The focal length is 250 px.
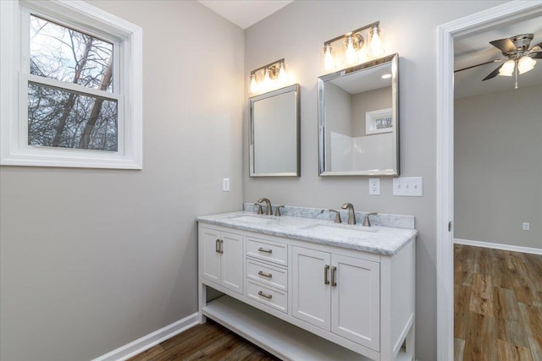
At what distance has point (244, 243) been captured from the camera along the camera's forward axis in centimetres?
178

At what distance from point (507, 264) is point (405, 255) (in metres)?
3.35

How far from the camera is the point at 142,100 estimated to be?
183 cm

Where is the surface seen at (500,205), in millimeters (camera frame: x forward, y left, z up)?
(4246, -3858, -412)

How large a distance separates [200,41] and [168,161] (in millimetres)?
1104

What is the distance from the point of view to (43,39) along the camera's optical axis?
1514mm

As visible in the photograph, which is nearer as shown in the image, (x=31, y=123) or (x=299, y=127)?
(x=31, y=123)

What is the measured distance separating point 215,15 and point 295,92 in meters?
1.07

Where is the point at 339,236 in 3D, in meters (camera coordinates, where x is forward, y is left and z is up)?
(1.56, -0.42, -0.34)

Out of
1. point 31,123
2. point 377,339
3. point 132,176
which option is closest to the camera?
point 377,339

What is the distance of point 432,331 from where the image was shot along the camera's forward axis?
1540mm

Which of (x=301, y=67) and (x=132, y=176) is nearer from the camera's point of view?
(x=132, y=176)

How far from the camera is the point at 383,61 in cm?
170

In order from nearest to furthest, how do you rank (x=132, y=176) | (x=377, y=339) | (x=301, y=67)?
1. (x=377, y=339)
2. (x=132, y=176)
3. (x=301, y=67)

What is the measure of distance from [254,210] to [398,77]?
1.62m

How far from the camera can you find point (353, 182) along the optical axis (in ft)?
6.11

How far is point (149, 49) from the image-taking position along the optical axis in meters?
1.87

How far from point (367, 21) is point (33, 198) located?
7.82ft

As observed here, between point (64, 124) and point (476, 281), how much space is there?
4152 mm

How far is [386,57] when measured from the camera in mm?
1681

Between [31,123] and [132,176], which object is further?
[132,176]

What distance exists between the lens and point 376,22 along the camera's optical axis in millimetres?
1710

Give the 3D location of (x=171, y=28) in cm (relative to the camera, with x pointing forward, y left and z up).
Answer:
(200, 78, 120)
